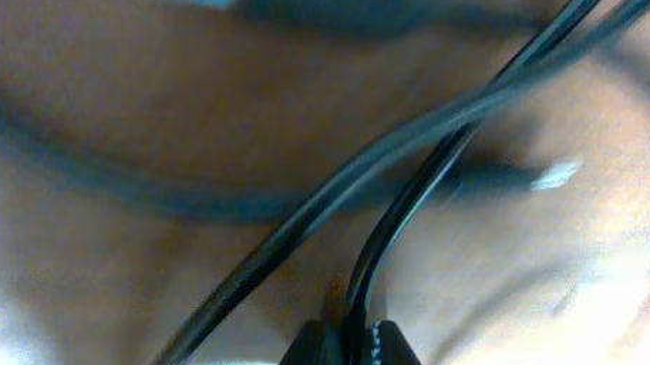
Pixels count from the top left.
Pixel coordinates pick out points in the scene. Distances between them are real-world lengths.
The straight-line distance between the spot at (350, 335) and the spot at (315, 13) is 6.3 centimeters.
The distance separating the spot at (542, 323) and the spot at (423, 71) is roughly 6.7 centimeters.
The distance from the camera to the spot at (350, 335) is 9.5 centimeters.
The camera is separated from the spot at (315, 13) by 8.0 centimeters.
Relative to the camera, the spot at (381, 225) sits at a depth of 9.2 centimeters.
The spot at (423, 71) is at a depth of 8.6 centimeters.
